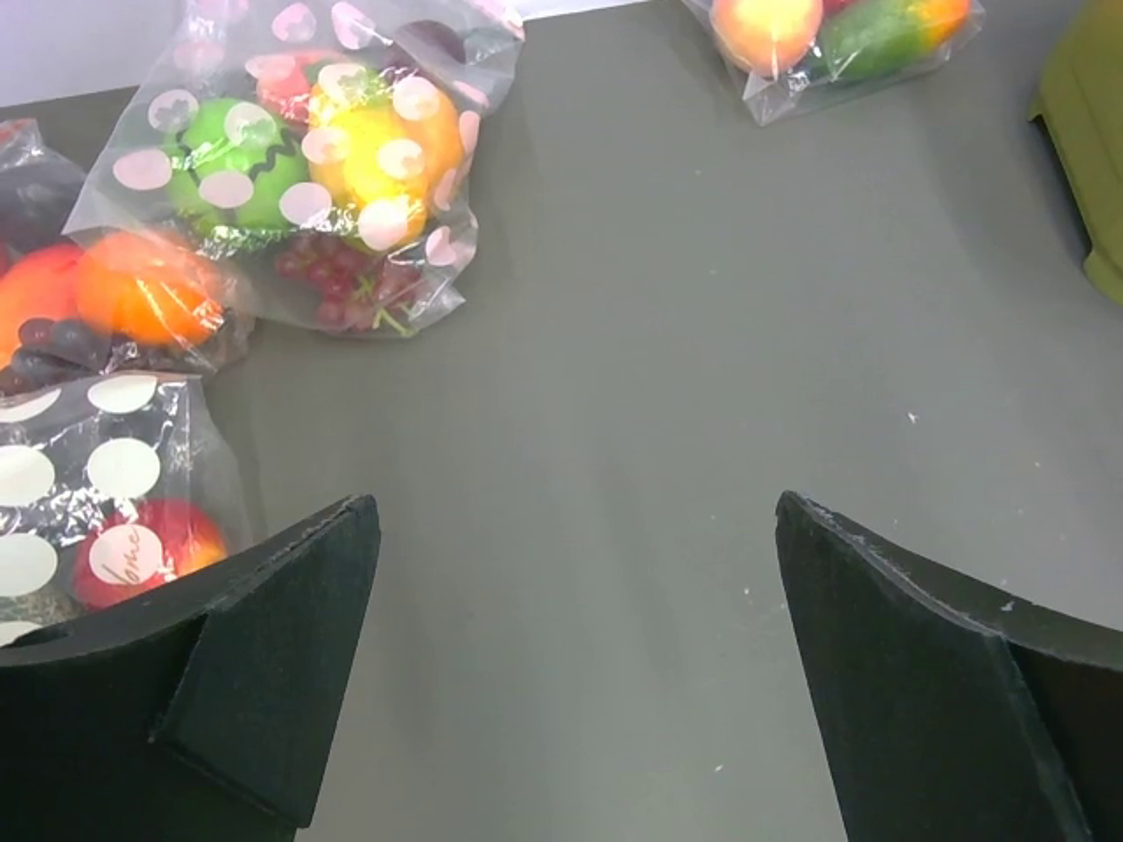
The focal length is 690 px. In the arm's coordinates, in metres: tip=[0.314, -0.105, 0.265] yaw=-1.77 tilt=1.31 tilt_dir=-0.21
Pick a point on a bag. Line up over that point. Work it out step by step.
Bag: at (299, 135)
Going straight down, the gripper lands at: (571, 651)
Offset right in the picture ≈ -0.149 m
Offset up in the picture ≈ 0.251 m
Picture right, in the arm's axes = (cos(yaw), sin(yaw)) = (cos(-1.77), sin(-1.77)) = (-0.198, -0.980)
Picture up, in the arm's axes = (-sin(yaw), cos(yaw)) = (0.980, -0.198)
Move = offset right × picture right + offset up × picture up = -0.149 × (-0.198, -0.980) + 0.251 × (0.980, -0.198) = (0.275, 0.096) m
Goal = tip + move = (0.314, -0.105) + (0.275, 0.096) = (0.589, -0.009) m
Length of the move = √(0.275² + 0.096²) = 0.291 m
Lined up before the move (within 0.02 m)? 0.291 ≥ 0.02, so no
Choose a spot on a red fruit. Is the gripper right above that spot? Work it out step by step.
Red fruit: at (169, 542)
Going straight down, the gripper lands at: (571, 651)
Offset right in the picture ≈ -0.195 m
Offset up in the picture ≈ 0.041 m
Picture right, in the arm's axes = (cos(yaw), sin(yaw)) = (cos(-1.77), sin(-1.77)) = (-0.198, -0.980)
Picture up, in the arm's axes = (-sin(yaw), cos(yaw)) = (0.980, -0.198)
Move = offset right × picture right + offset up × picture up = -0.195 × (-0.198, -0.980) + 0.041 × (0.980, -0.198) = (0.079, 0.183) m
Goal = tip + move = (0.314, -0.105) + (0.079, 0.183) = (0.393, 0.078) m
Length of the move = √(0.079² + 0.183²) = 0.199 m
Lined up (within 0.02 m)? 0.199 ≥ 0.02, so no
